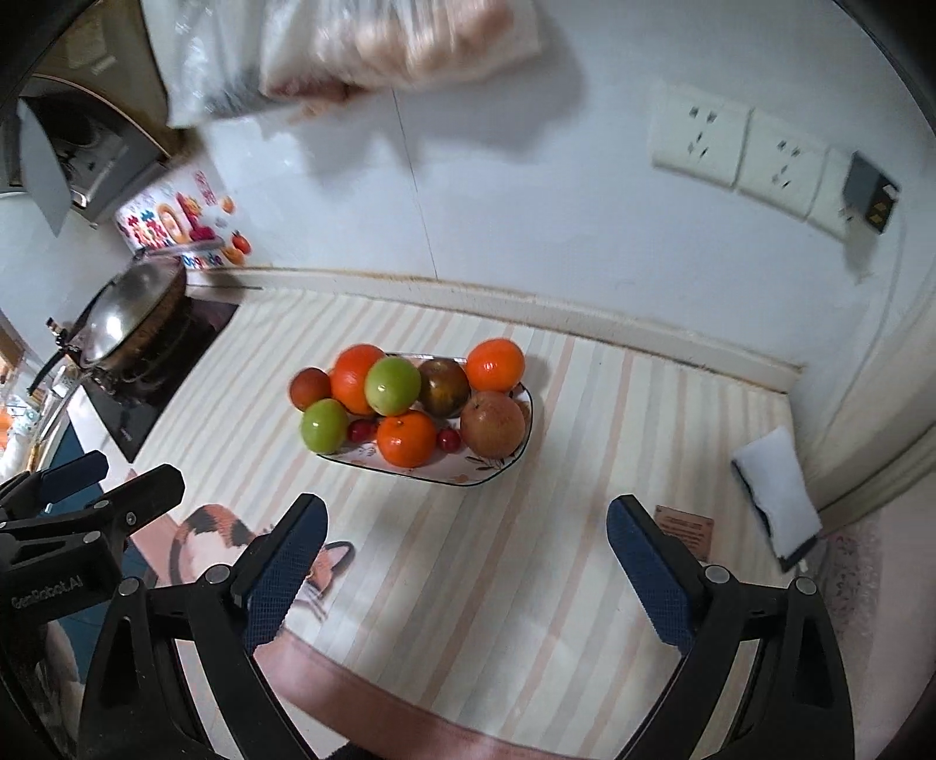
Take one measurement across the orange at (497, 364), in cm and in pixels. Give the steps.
Physical span ≈ 6.2 cm
Edges: (466, 363), (524, 366)
Span in pixels = √((524 - 466)² + (366 - 363)²) = 58 px
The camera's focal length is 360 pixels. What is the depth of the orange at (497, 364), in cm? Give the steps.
Distance from the camera = focal length × physical span / span in pixels = 360 × 6.2 / 58 = 38.5 cm
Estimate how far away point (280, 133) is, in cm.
35.6
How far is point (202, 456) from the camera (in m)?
0.45
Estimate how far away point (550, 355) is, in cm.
46.8
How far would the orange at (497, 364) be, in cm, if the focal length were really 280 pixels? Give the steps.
Distance from the camera = focal length × physical span / span in pixels = 280 × 6.2 / 58 = 29.9 cm
